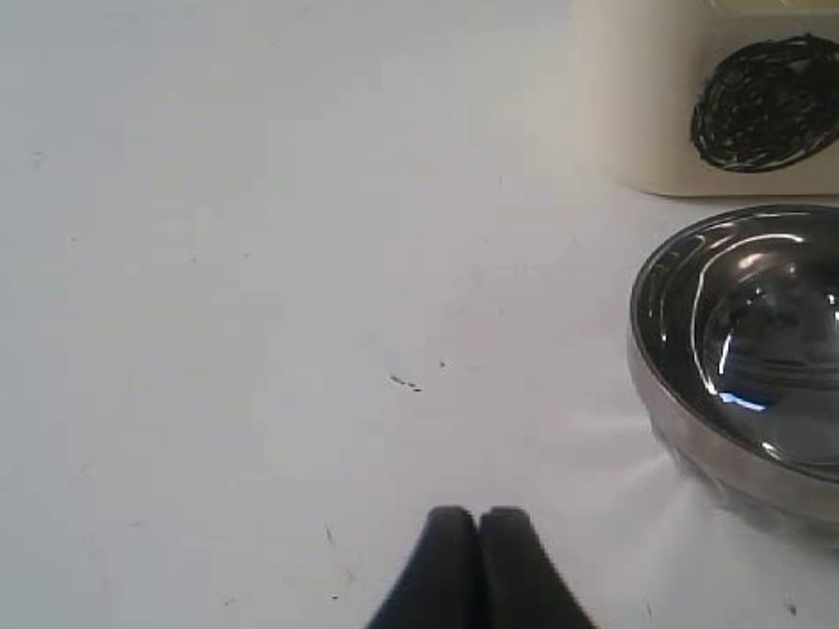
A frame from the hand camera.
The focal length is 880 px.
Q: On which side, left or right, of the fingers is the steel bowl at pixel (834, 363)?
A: Right
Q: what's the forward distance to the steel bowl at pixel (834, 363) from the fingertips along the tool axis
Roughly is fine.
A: Approximately 14 centimeters
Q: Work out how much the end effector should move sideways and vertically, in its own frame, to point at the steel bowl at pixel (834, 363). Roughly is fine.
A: Right 11 centimeters / down 3 centimeters
